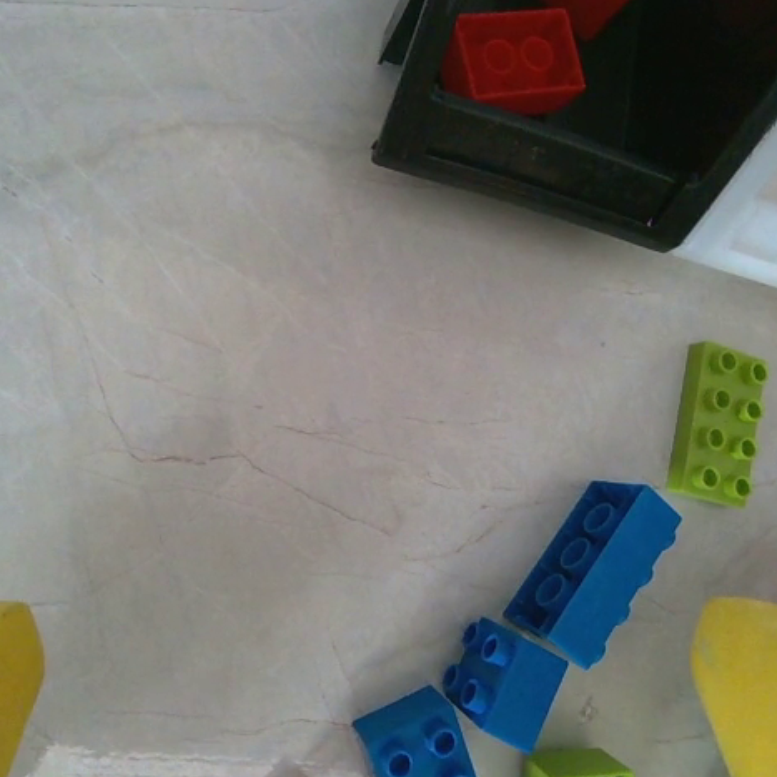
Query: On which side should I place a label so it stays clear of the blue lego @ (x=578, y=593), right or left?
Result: left
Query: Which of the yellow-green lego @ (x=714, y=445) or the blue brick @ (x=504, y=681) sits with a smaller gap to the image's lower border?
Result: the blue brick
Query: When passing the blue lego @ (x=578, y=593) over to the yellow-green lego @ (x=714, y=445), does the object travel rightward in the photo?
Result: yes
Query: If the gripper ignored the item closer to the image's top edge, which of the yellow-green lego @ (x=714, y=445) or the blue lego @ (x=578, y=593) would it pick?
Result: the blue lego
